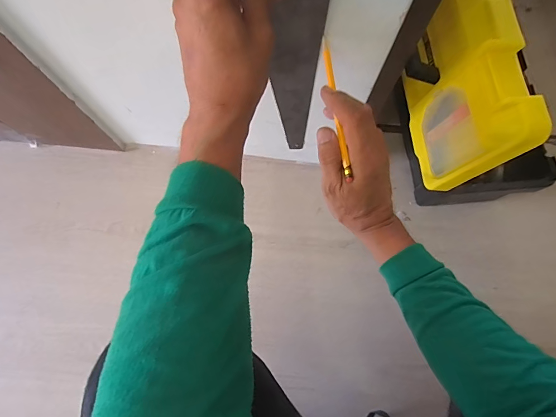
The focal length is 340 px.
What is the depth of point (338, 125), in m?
0.356
